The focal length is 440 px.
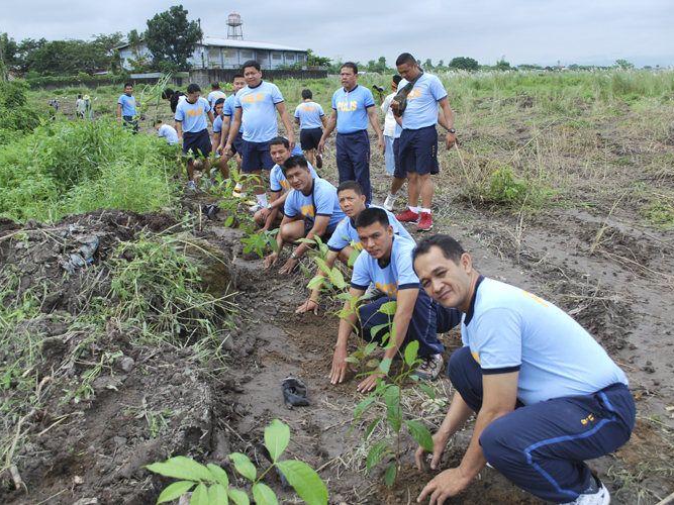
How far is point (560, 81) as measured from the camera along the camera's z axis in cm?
1656

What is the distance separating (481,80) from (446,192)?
1281 cm

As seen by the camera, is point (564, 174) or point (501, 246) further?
point (564, 174)

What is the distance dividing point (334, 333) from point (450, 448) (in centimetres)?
138

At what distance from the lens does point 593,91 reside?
13.4m

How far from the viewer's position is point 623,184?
644cm

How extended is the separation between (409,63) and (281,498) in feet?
14.0

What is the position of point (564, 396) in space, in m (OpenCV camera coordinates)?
(0.82, 0.52, 1.59)

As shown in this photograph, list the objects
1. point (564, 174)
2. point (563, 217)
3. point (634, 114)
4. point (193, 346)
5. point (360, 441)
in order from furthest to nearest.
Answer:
point (634, 114)
point (564, 174)
point (563, 217)
point (193, 346)
point (360, 441)

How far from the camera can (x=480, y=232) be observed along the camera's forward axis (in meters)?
4.89

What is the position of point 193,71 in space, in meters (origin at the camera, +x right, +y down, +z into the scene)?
(-8.81, -11.14, 27.12)

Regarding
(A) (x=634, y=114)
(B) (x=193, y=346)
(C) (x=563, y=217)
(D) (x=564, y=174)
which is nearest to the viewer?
(B) (x=193, y=346)

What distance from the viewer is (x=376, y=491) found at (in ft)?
6.21

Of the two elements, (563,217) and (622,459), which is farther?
(563,217)

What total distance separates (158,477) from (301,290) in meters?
2.25

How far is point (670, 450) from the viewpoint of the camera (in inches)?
77.7

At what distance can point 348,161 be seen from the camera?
5.55 meters

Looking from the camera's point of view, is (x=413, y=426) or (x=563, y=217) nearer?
(x=413, y=426)

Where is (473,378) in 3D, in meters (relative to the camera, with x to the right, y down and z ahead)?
(0.56, 0.52, 1.83)

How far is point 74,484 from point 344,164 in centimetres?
448

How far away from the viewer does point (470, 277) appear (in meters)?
1.66

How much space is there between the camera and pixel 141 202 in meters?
4.83

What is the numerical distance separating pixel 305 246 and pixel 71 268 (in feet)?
5.92
